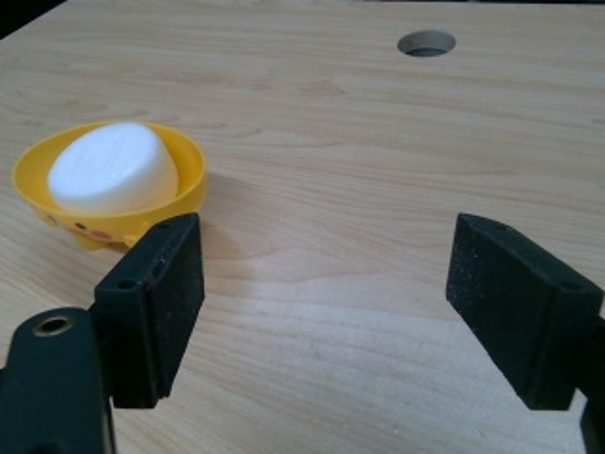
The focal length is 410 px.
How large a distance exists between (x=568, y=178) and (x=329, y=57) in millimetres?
223

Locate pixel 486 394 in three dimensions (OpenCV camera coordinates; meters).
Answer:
(0.078, 0.070, 0.174)

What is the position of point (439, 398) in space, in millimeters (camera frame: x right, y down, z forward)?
(58, 73, 176)

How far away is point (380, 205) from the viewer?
0.819 ft

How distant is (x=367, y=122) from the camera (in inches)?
11.99

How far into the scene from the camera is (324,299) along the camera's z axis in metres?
0.21

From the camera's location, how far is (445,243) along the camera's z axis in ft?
0.74

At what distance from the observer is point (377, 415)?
0.572 feet

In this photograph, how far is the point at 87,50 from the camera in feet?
1.53

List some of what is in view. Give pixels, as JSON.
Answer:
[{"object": "yellow bowl", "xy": [190, 186]}]

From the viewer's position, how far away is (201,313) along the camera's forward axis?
0.716ft

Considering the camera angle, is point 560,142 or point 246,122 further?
point 246,122

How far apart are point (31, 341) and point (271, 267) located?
0.566ft

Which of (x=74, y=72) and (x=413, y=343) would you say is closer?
(x=413, y=343)

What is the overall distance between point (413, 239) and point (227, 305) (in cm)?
10.8

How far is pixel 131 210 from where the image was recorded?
8.15 inches

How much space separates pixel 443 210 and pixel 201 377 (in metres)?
0.16
